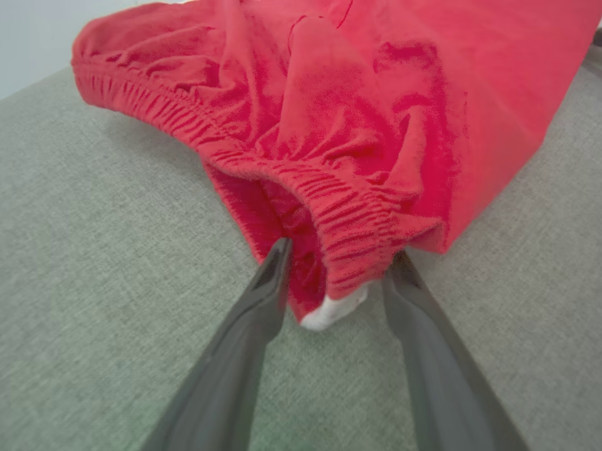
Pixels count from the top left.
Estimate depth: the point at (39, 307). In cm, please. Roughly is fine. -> 13
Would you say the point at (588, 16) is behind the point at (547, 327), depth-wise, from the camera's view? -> Yes.
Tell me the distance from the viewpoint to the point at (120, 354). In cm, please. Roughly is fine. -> 11
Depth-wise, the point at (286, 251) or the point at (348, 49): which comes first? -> point at (286, 251)
